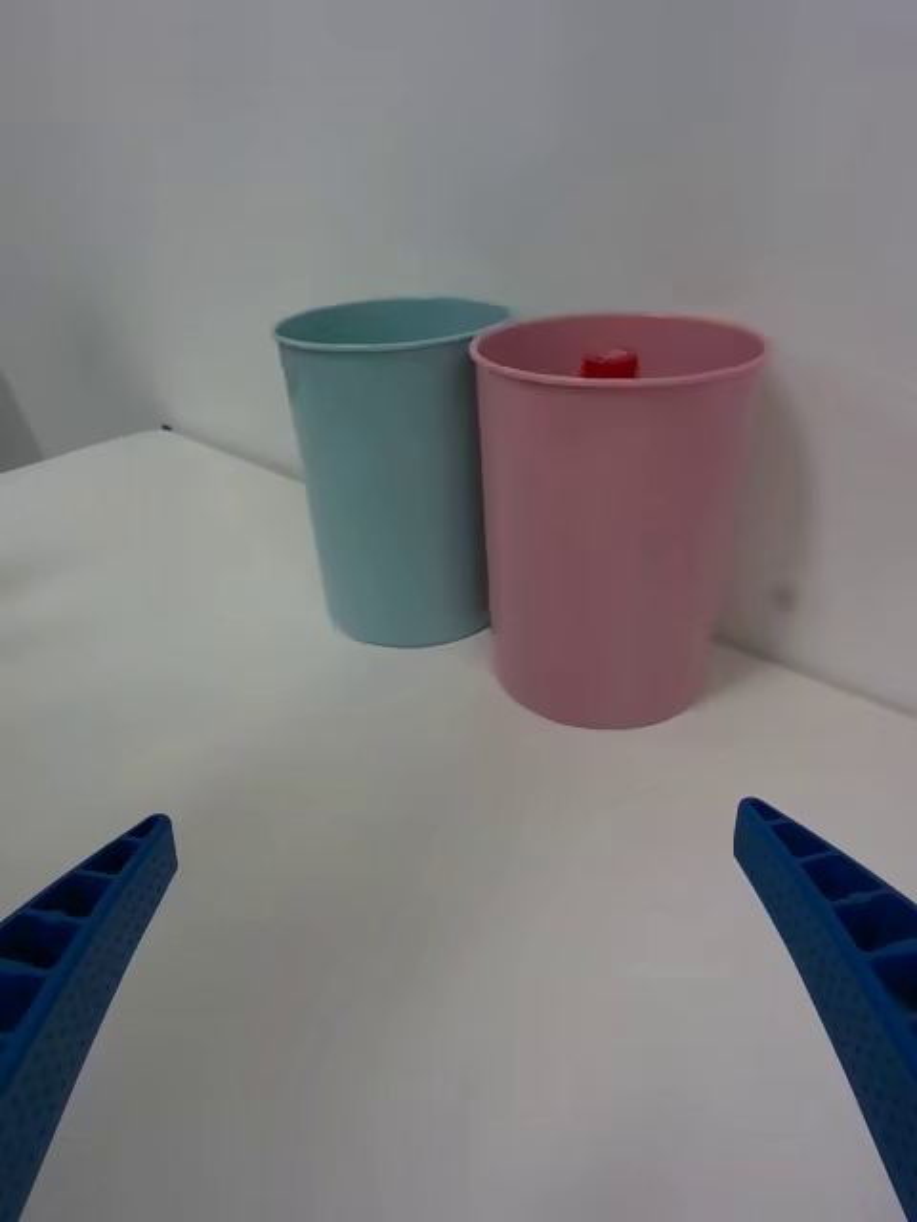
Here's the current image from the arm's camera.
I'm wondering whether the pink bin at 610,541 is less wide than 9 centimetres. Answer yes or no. no
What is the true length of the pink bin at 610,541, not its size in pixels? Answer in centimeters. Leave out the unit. 26.8
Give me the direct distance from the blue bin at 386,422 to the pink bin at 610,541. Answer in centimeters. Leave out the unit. 16.4
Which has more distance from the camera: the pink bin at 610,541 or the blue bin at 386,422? blue bin
